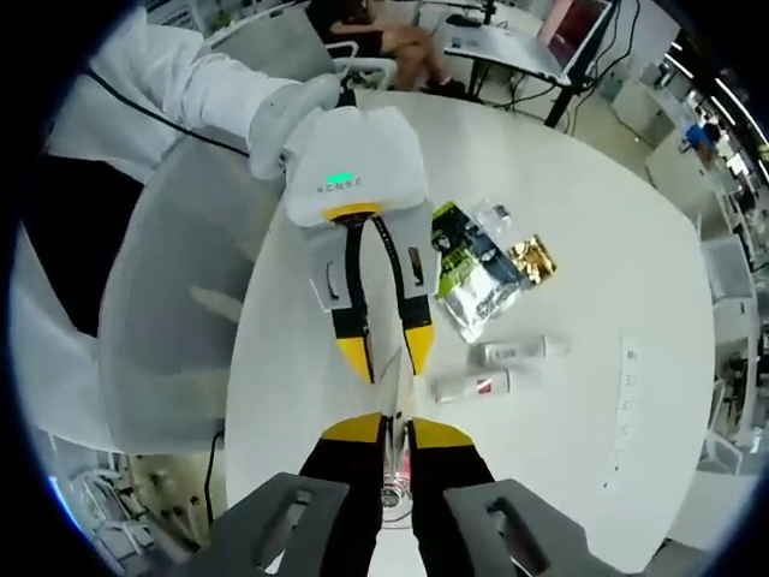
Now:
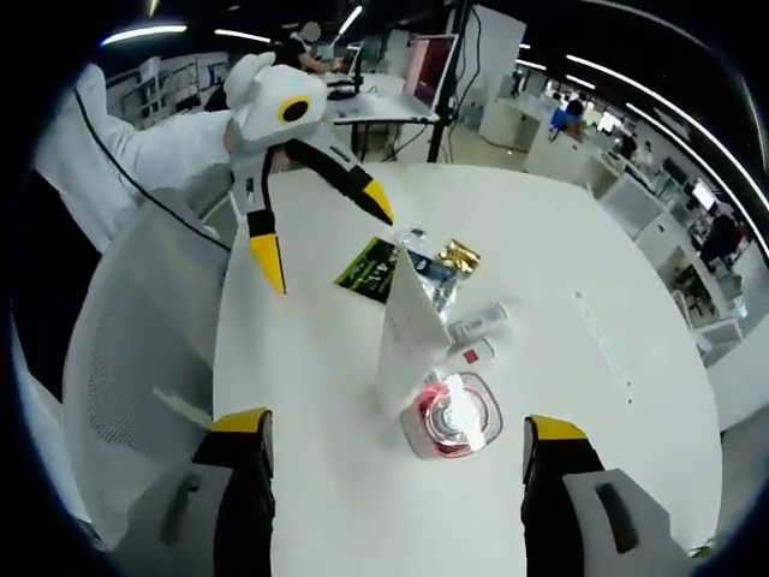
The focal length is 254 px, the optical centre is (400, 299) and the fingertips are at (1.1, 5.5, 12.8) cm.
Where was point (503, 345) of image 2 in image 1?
[526, 383]
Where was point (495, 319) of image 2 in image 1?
[531, 354]
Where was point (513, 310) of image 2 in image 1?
[556, 348]
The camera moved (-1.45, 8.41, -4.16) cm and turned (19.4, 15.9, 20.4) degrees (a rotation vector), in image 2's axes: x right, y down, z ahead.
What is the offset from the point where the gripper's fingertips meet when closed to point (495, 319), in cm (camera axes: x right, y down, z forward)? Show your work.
In image 1: (531, 354)
Lens distortion: significant, but it mostly cancels in the depth
Corrected for the turn = (531, 354) rotated by (-19.4, -15.9, -20.4) degrees = (486, 402)
Shift in y = 402 - 319 = 83 px
Pixels from centre = 402 - 299 = 103 px
Depth = (focal length * move down - pixels from centre * move ahead) / shift = (254 * 8.41 - 103 * (-4.16)) / 83 = (2136.14 - (-428.48)) / 83 = 2564.62 / 83 = 30.9 cm
Right of the camera ~ 12.2 cm
Down from the camera ~ 2.5 cm
From the fingertips = (right, down, depth) - fingertips = (12.2, 2.5, 30.9) - (1.1, 5.5, 12.8) = (11.1, -3.0, 18.1) cm
Is that point where the fingertips would close? no
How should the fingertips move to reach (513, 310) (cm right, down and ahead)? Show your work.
In image 1: (556, 348)
Lens distortion: significant, but it mostly cancels in the depth
Corrected for the turn = (556, 348) rotated by (-19.4, -15.9, -20.4) degrees = (502, 386)
Shift in y = 386 - 310 = 76 px
Pixels from centre = 386 - 299 = 87 px
Depth = (focal length * move down - pixels from centre * move ahead) / shift = (254 * 8.41 - 87 * (-4.16)) / 76 = (2136.14 - (-361.92)) / 76 = 2498.06 / 76 = 32.9 cm
Right of the camera ~ 15.7 cm
Down from the camera ~ 1.5 cm
From the fingertips = (right, down, depth) - fingertips = (15.7, 1.5, 32.9) - (1.1, 5.5, 12.8) = (14.6, -4.0, 20.1) cm
Is that point where the fingertips would close? no
